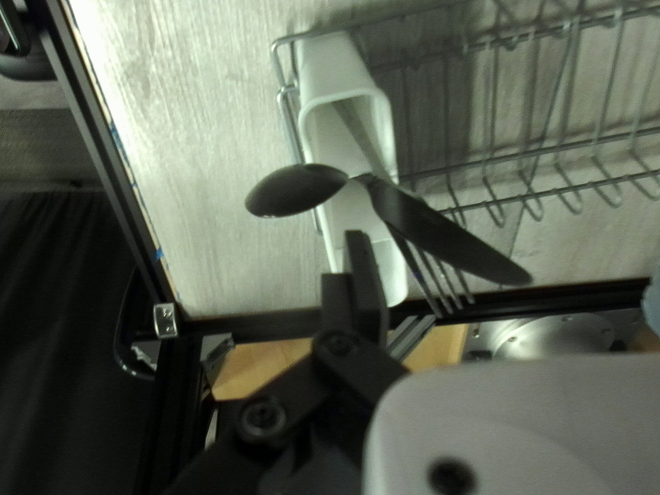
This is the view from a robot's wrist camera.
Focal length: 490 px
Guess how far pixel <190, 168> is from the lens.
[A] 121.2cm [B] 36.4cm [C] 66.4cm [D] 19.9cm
[B] 36.4cm
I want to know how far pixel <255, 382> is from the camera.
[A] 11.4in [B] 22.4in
[B] 22.4in
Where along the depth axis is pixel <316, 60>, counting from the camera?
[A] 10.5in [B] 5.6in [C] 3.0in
[A] 10.5in
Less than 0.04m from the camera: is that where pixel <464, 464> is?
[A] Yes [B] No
[B] No
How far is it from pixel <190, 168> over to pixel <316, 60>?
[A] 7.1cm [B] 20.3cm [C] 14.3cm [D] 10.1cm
[C] 14.3cm
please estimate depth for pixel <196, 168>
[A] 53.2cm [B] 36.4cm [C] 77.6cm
[B] 36.4cm
